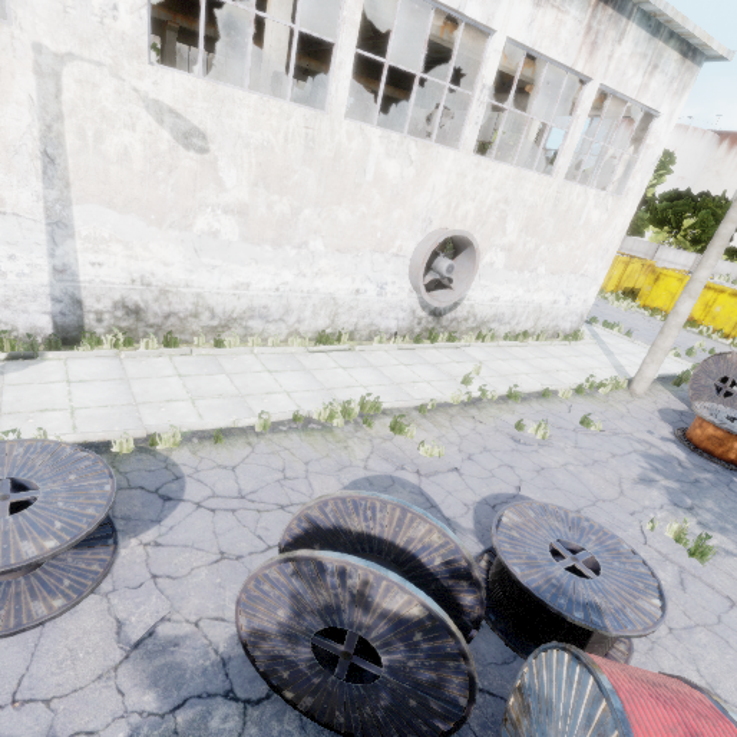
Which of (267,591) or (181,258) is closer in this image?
(267,591)

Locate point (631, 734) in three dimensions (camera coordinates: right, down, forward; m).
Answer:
(1.49, 2.09, 2.54)

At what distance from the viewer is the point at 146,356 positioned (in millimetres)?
9864

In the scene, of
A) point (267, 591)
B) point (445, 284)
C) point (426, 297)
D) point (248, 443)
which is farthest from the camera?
point (445, 284)

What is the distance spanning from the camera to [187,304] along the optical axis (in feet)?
34.8

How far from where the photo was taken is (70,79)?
796 centimetres

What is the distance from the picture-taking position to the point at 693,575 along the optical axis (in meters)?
7.30

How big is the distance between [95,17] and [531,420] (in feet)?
37.4

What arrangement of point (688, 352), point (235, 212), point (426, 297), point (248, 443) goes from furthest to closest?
point (688, 352)
point (426, 297)
point (235, 212)
point (248, 443)

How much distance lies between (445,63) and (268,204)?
1949 cm

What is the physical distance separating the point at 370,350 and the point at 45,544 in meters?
9.97

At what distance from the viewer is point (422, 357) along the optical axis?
540 inches

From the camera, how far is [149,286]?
999 cm

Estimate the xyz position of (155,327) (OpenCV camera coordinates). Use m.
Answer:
(-4.93, -0.91, 10.43)

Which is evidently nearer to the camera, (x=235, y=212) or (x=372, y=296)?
(x=235, y=212)

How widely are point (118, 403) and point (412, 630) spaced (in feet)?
22.6

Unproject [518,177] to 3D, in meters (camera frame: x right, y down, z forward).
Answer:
(4.39, -5.61, 14.38)

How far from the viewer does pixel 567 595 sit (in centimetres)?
506

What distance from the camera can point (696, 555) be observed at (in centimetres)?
764

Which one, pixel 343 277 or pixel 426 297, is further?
pixel 426 297

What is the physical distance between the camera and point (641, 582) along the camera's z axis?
5561mm

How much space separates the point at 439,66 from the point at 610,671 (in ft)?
96.0

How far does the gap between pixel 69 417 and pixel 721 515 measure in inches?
483
